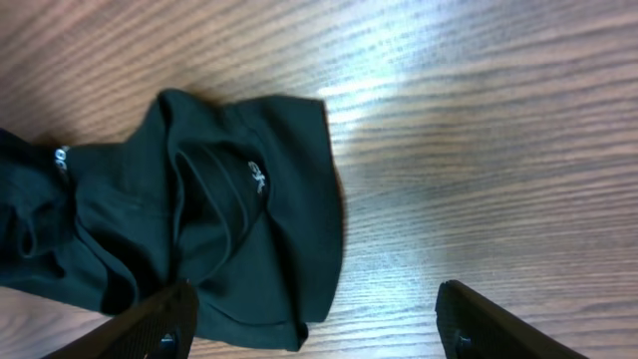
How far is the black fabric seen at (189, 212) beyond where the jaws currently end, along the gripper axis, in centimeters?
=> 12.4
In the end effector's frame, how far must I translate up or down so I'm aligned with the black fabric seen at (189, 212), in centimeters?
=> down 4.6
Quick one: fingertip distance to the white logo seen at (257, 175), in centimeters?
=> 12.4
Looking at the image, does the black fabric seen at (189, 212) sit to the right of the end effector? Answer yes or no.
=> No.
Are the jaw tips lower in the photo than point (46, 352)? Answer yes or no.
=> No.
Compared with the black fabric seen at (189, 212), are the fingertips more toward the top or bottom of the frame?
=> Bottom.
